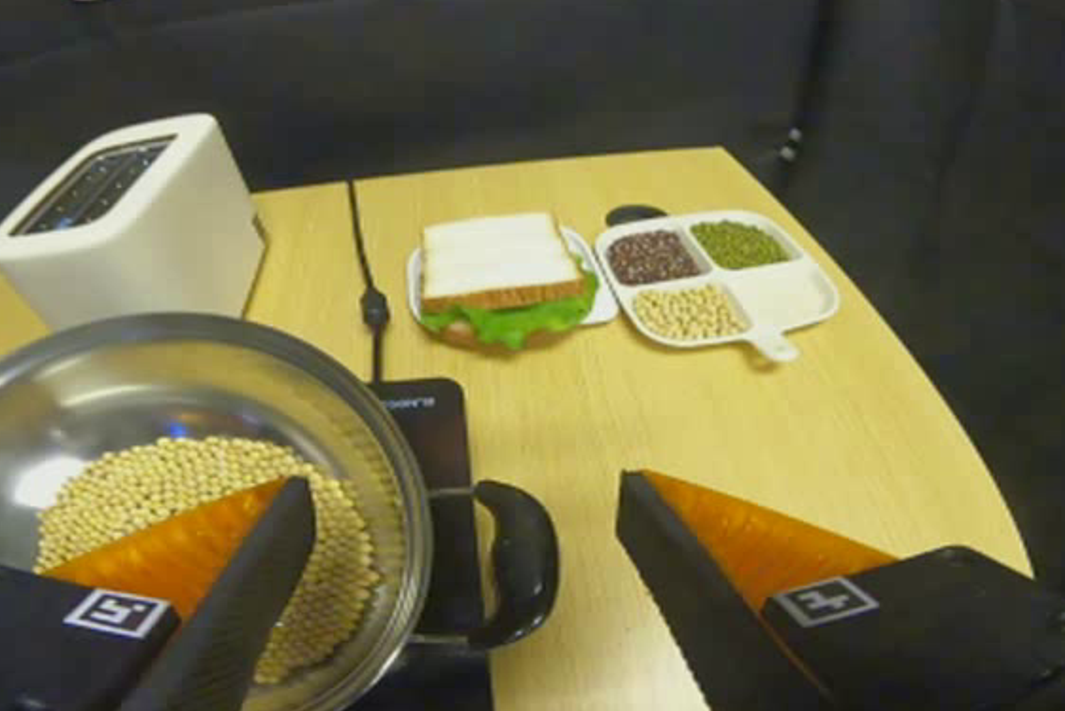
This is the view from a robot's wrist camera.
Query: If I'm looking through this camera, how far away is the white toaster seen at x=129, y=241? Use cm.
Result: 29.3 cm or so.
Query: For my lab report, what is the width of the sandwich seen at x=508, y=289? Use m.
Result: Around 0.111 m across.
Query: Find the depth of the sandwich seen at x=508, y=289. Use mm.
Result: Looks like 356 mm.
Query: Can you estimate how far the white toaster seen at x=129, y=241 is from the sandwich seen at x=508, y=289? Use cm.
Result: Estimated: 23.3 cm.
